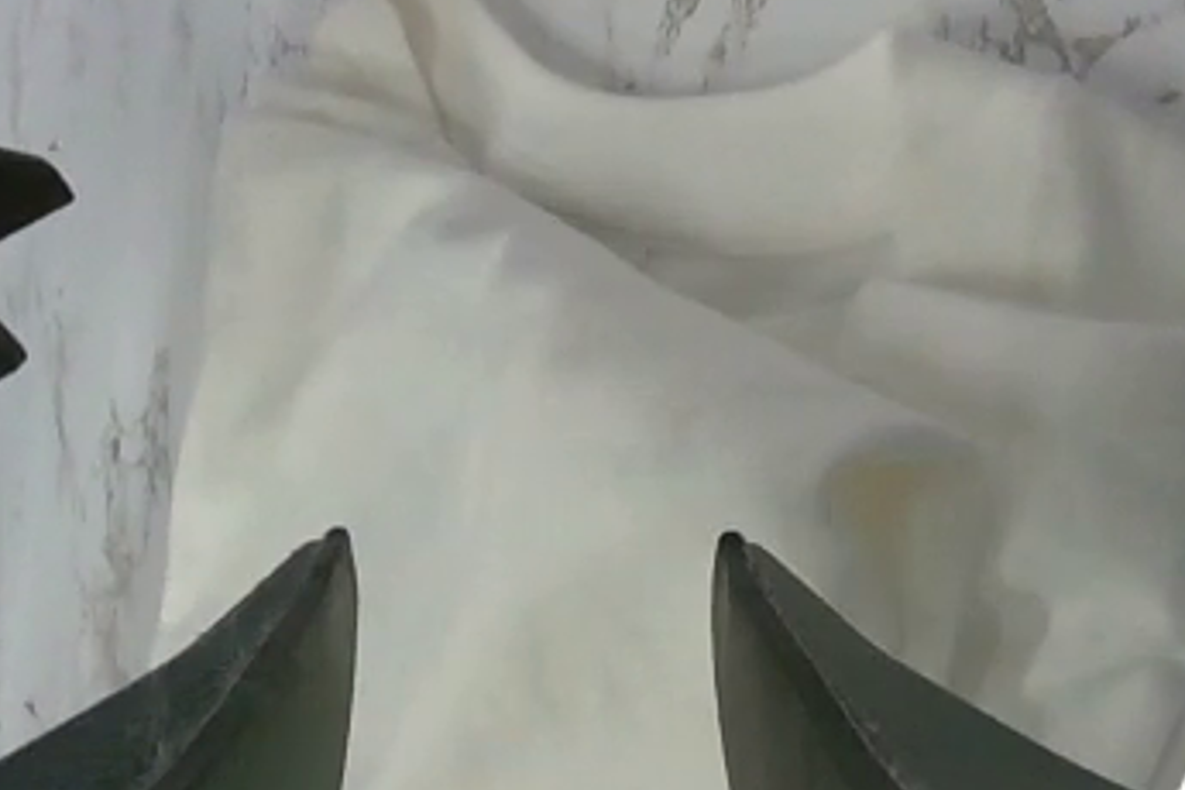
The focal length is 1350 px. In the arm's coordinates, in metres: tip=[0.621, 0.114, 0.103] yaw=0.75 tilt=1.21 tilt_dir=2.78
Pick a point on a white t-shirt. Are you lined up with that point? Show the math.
White t-shirt: pixel (918, 317)
Going straight down, the gripper lands at: (954, 569)
Gap right in the image ≈ -0.001 m
Gap up in the image ≈ 0.038 m
Image right, in the arm's axes = (cos(yaw), sin(yaw)) = (cos(0.75), sin(0.75)) = (0.732, 0.682)
Image up, in the arm's axes = (-sin(yaw), cos(yaw)) = (-0.682, 0.732)
Move = gap right × image right + gap up × image up = -0.001 × (0.732, 0.682) + 0.038 × (-0.682, 0.732) = (-0.027, 0.027) m
Target = tip + move = (0.621, 0.114) + (-0.027, 0.027) = (0.594, 0.141) m
Length of the move = √((-0.027)² + 0.027²) = 0.038 m
Lined up (within 0.02 m)? 0.038 ≥ 0.02, so no
